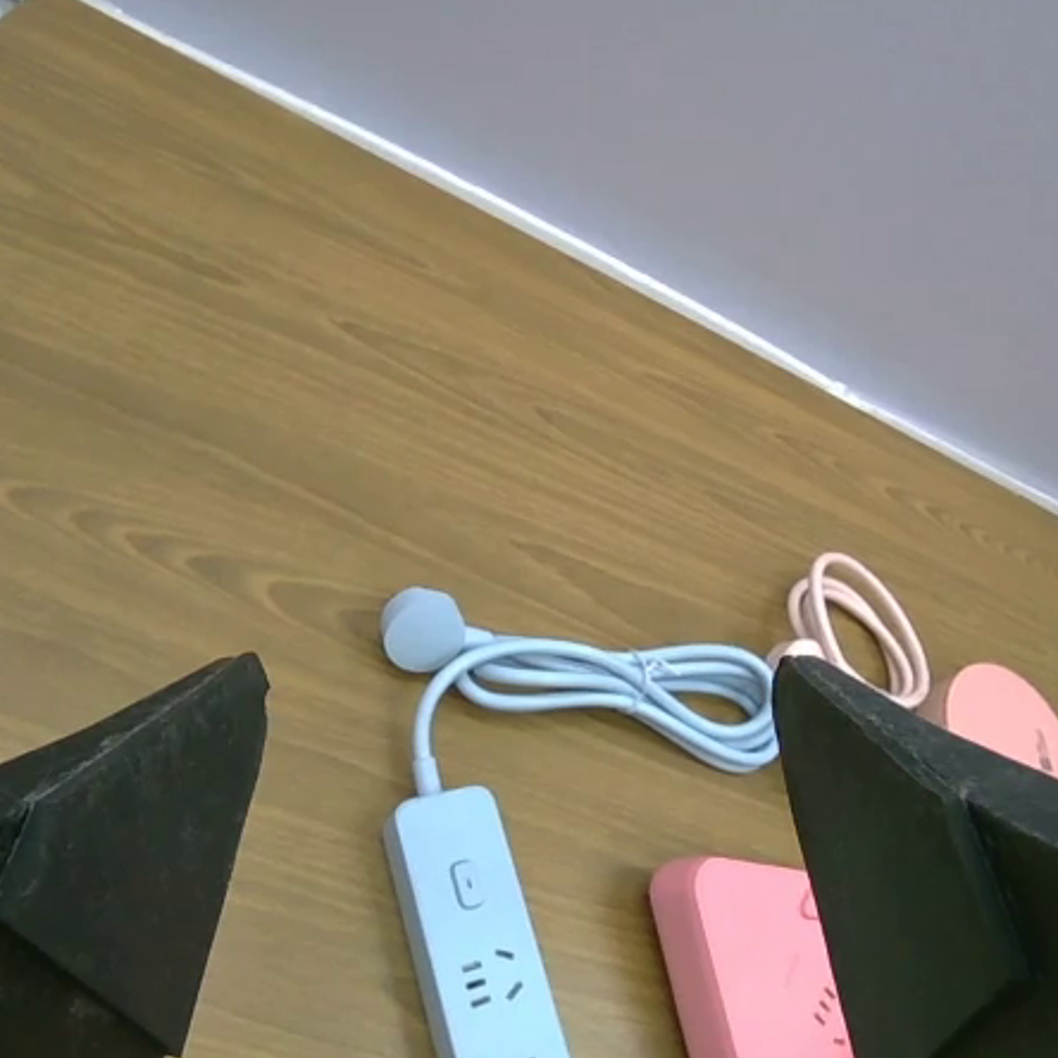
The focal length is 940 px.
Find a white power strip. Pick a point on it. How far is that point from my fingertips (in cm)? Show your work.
Where the fingertips would meet: pixel (520, 675), depth ~ 14.9 cm
White power strip: pixel (499, 1042), depth ~ 34.2 cm
Ahead = object depth - fingertip depth = 34.2 - 14.9 = 19.3 cm
Right of the fingertips ~ -1.5 cm
Down from the fingertips ~ 15.7 cm
Total distance = sqrt(ahead**2 + right**2 + down**2) = sqrt(19.3**2 + (-1.5)**2 + 15.7**2) = 24.9 cm
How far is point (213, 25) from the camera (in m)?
0.56
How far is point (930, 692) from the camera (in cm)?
54.3
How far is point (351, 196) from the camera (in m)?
0.56
